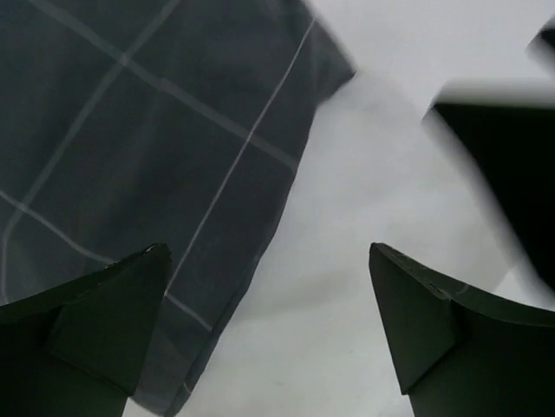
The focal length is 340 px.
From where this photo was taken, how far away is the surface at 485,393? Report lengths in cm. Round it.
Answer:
7 centimetres.
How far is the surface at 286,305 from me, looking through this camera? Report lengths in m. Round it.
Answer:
0.22 metres.
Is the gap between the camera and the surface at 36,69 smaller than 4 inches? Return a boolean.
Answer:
False
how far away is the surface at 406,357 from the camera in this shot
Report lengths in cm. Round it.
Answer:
11 centimetres.
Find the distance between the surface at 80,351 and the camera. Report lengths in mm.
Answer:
86 millimetres.
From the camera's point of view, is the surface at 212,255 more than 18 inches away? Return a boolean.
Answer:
False
